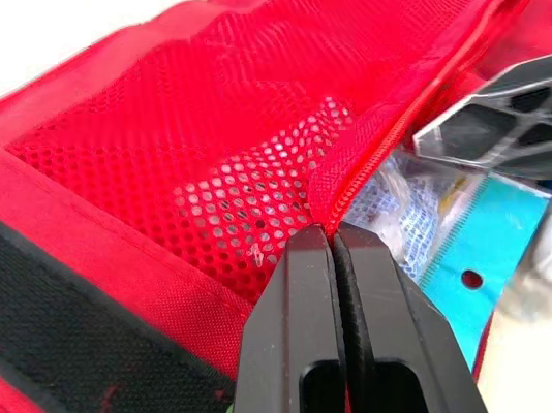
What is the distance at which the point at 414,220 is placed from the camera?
0.363ft

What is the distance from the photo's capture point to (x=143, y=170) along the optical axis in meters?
0.118

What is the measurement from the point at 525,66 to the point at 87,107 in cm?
13.1

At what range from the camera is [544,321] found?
0.122 metres

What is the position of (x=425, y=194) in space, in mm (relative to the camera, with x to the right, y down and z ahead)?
(46, -4, 123)

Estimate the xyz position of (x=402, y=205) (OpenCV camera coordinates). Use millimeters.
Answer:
(35, 0, 111)

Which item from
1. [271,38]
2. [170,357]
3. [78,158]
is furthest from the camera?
[271,38]

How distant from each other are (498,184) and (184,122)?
0.100 m

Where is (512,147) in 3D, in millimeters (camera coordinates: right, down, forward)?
(66, -16, 109)

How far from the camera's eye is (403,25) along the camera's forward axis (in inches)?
6.11

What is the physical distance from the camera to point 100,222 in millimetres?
108

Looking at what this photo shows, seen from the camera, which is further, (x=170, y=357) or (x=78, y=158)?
(x=78, y=158)

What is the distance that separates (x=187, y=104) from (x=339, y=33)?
0.067 m

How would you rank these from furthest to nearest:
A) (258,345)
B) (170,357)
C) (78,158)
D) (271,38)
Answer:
(271,38) > (78,158) > (170,357) > (258,345)

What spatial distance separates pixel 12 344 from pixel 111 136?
63mm

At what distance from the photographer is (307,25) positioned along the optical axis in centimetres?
16.0

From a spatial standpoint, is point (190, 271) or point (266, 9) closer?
point (190, 271)

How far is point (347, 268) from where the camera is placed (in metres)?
0.072

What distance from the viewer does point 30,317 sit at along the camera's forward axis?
9.4 cm

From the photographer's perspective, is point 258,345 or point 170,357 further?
point 170,357

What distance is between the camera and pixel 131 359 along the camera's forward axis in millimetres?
90

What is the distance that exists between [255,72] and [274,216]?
63mm

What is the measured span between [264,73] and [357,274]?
9.9cm
